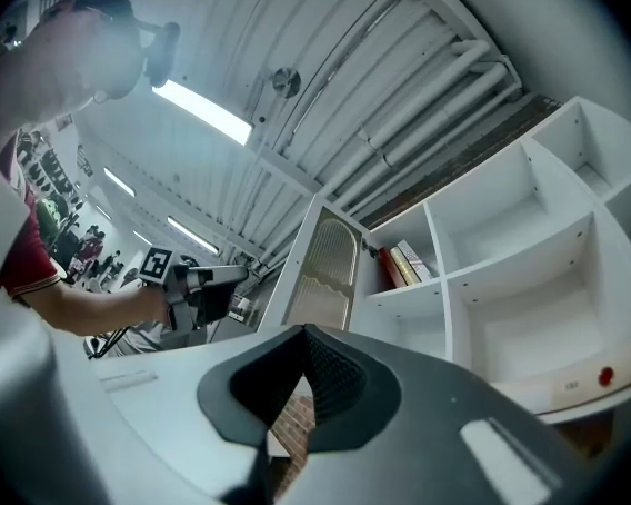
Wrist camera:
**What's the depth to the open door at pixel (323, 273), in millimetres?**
526

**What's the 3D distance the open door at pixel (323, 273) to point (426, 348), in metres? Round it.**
0.46

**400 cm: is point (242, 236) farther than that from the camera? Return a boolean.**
False

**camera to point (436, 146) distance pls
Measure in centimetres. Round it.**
83

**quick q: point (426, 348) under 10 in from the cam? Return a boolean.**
False

